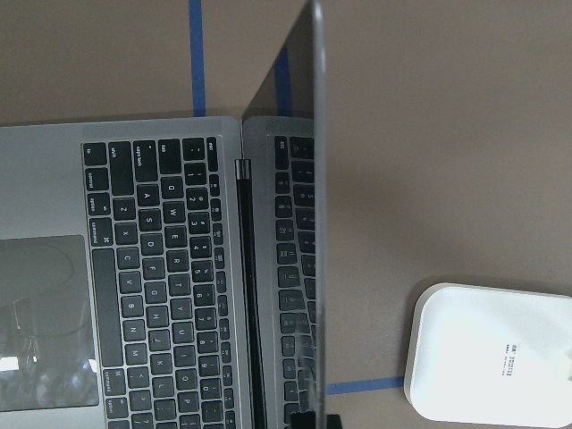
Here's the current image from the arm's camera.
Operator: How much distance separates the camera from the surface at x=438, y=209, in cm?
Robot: About 36.4 cm from the camera.
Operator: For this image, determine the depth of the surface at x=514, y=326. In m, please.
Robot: Approximately 0.368 m.
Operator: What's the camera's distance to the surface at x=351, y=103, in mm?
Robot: I'd estimate 350 mm.
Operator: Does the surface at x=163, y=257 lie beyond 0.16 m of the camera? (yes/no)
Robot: yes
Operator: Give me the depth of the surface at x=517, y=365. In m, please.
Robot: The surface at x=517, y=365 sits about 0.370 m away.
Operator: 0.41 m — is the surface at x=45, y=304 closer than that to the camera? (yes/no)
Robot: yes
